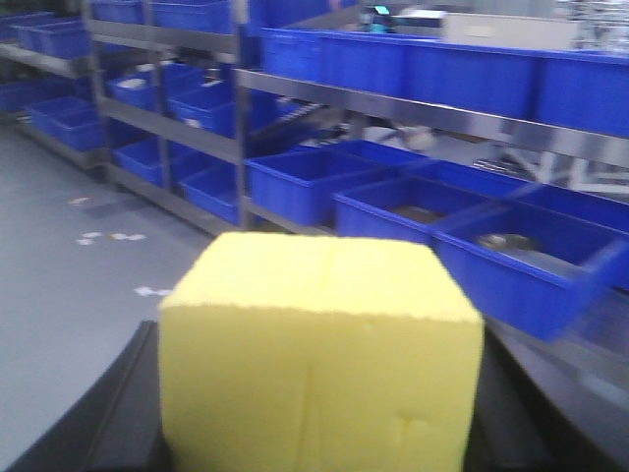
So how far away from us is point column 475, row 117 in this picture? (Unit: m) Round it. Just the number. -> 1.3
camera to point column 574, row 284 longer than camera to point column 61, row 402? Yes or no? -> No
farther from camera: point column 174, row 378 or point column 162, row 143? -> point column 162, row 143
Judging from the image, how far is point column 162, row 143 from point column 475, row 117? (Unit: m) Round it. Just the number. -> 1.8
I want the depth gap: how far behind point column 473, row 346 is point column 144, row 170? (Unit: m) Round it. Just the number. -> 2.7
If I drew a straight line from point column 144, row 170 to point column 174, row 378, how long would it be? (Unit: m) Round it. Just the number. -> 2.8
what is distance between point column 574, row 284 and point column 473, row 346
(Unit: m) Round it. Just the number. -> 1.2
